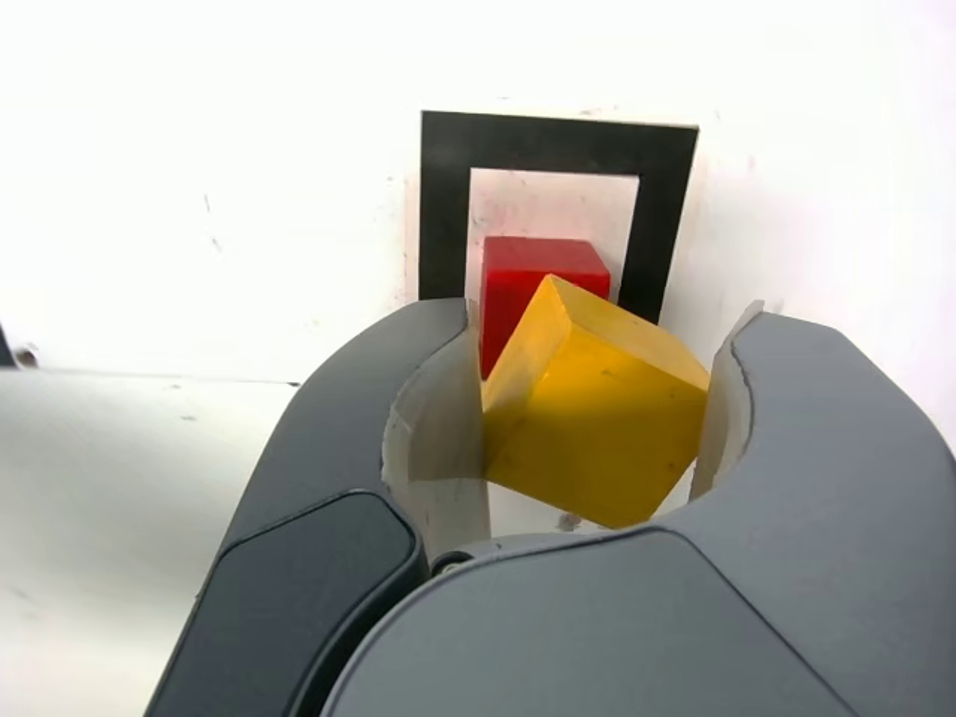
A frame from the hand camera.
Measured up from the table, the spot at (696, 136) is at 0.000 meters.
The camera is 0.217 meters above the table.
